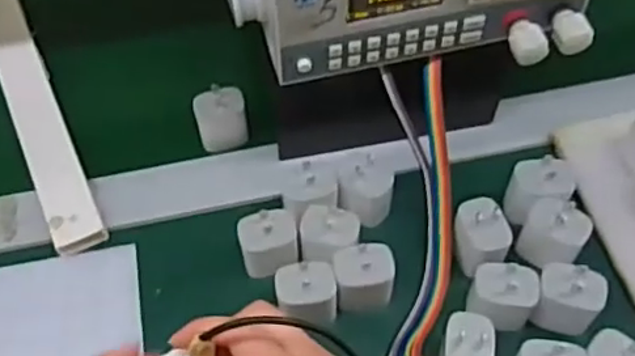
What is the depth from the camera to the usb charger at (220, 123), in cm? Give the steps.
Opposite edges: (219, 85), (219, 153)
Physical span across the line of sight ≈ 5.7 cm
Apparent span = 153 - 85 = 68 px
Focal length ≈ 750 px
Distance from the camera = focal length * physical span / apparent span = 750 * 5.7 / 68 = 62.9 cm
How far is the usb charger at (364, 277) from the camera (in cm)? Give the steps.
Opposite edges: (364, 243), (364, 312)
Physical span across the line of sight ≈ 4.9 cm
Apparent span = 312 - 243 = 69 px
Distance from the camera = focal length * physical span / apparent span = 750 * 4.9 / 69 = 53.3 cm
